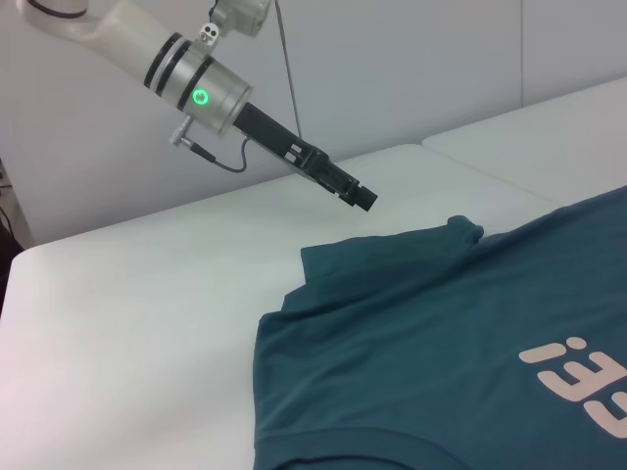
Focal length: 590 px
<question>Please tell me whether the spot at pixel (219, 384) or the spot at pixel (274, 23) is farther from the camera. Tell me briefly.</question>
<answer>The spot at pixel (274, 23) lies farther out.</answer>
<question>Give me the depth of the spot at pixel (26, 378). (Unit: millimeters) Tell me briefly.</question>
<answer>Its depth is about 524 millimetres.</answer>
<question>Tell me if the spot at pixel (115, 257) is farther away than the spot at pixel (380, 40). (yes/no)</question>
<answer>no</answer>
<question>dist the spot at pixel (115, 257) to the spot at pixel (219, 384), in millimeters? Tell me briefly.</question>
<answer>roughly 320 millimetres</answer>
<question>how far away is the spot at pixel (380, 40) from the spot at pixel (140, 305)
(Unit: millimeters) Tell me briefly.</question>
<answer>About 531 millimetres.</answer>
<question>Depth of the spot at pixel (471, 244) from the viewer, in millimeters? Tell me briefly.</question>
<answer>It's roughly 599 millimetres from the lens.</answer>
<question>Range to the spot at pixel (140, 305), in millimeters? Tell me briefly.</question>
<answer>Roughly 608 millimetres from the viewpoint.</answer>
